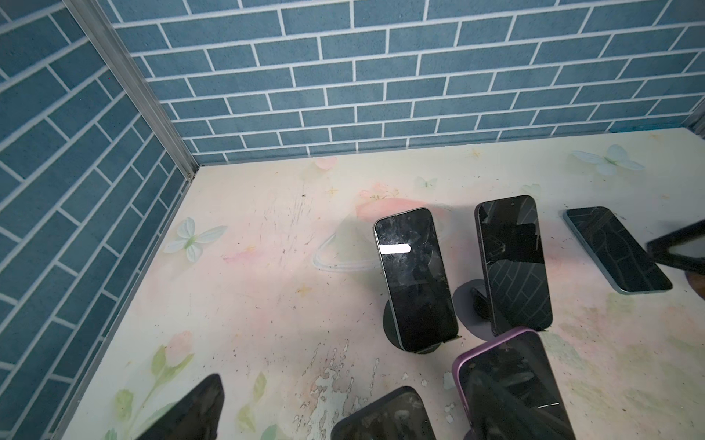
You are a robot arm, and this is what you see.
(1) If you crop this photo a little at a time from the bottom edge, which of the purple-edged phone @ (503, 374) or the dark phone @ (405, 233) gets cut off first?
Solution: the purple-edged phone
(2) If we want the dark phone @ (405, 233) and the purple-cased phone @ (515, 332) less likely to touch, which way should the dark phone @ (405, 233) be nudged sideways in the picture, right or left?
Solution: left
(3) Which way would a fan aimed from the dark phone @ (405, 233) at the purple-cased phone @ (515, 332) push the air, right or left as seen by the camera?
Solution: right
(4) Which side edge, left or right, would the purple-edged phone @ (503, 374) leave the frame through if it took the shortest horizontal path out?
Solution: right
